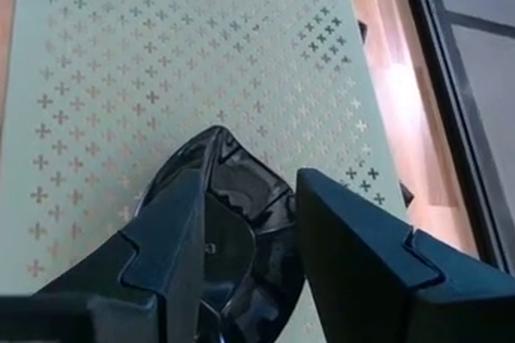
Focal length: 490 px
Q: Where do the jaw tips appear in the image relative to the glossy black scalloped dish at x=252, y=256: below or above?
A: above
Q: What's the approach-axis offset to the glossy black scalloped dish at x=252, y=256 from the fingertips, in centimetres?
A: 9.0 centimetres
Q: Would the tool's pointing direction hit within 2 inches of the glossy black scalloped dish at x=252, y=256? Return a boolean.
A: false
